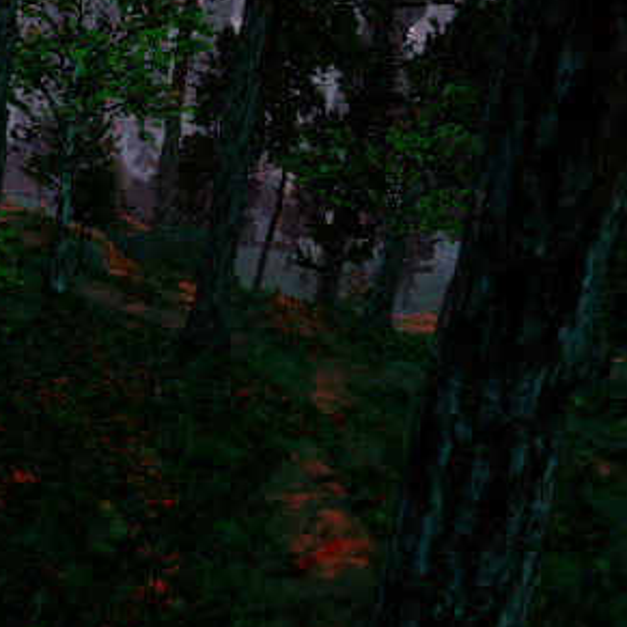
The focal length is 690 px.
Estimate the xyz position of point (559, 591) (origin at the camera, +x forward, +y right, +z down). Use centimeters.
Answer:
(1083, 340, 397)

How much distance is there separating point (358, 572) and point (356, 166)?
1205 centimetres

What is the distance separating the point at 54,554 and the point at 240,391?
7452mm

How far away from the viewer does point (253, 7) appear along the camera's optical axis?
1725 cm

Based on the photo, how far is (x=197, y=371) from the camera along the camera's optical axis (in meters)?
17.0

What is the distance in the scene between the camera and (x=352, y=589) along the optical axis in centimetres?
987

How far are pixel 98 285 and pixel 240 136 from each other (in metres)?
9.59

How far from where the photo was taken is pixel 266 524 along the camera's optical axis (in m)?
11.1

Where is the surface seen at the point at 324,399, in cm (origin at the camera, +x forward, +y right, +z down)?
(1684, 10, 202)

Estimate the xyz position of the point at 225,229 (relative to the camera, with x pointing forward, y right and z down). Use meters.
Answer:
(18.10, -2.47, -2.26)

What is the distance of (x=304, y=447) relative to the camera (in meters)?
14.1

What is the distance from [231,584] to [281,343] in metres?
10.3

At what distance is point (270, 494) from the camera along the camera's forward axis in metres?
12.0

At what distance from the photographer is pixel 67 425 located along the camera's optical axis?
1257cm

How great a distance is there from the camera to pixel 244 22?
1732 centimetres

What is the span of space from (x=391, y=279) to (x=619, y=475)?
953 inches

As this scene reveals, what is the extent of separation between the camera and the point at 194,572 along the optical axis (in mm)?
9392

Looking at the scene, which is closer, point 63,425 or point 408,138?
point 63,425

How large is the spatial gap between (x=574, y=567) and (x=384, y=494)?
3086 millimetres
